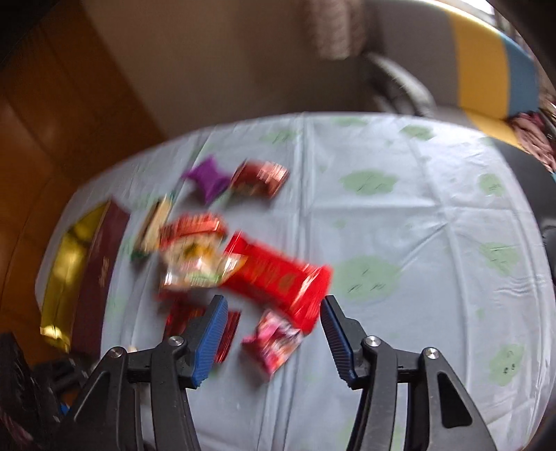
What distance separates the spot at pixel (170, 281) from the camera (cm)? 18.2
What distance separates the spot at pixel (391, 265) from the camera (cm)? 17.9
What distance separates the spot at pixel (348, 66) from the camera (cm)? 78.0
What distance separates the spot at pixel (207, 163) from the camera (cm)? 27.4
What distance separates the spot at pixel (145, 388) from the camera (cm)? 16.4
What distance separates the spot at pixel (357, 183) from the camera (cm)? 23.4
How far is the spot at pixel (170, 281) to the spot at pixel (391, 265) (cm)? 20.8
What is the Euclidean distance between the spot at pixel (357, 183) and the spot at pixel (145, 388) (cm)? 34.4
